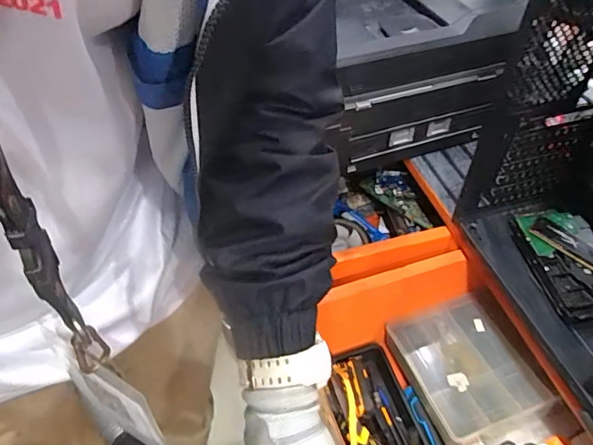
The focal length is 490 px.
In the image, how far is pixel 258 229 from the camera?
0.349m

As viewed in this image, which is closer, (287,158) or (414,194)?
(287,158)

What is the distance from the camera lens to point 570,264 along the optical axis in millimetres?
552

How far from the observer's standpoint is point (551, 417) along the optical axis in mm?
613

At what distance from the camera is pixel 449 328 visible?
66.4 cm

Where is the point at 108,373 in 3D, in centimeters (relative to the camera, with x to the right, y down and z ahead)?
(-12.5, 10.1, 33.4)

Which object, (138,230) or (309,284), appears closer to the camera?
(309,284)

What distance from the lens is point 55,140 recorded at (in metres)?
0.249

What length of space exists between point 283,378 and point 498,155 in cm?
39.3

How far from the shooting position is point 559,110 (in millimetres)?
526

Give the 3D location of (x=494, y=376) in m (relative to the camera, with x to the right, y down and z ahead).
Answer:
(0.256, 0.199, 0.614)

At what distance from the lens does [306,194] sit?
13.69 inches

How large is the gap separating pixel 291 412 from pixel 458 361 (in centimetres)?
35.9

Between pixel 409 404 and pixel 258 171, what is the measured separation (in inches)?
17.55

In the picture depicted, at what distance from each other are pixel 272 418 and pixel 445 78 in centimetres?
47.7

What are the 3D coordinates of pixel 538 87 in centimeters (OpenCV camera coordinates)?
(26.2, -14.6, 51.1)

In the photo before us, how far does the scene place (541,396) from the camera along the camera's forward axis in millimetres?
587

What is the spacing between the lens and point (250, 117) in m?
0.344

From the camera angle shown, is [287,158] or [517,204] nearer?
[287,158]

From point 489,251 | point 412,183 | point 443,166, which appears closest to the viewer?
point 489,251

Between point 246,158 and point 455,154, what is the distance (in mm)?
497

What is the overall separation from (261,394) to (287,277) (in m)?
0.094

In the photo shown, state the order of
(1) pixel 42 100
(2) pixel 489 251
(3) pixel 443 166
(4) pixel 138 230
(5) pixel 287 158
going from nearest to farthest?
(1) pixel 42 100 → (5) pixel 287 158 → (4) pixel 138 230 → (2) pixel 489 251 → (3) pixel 443 166
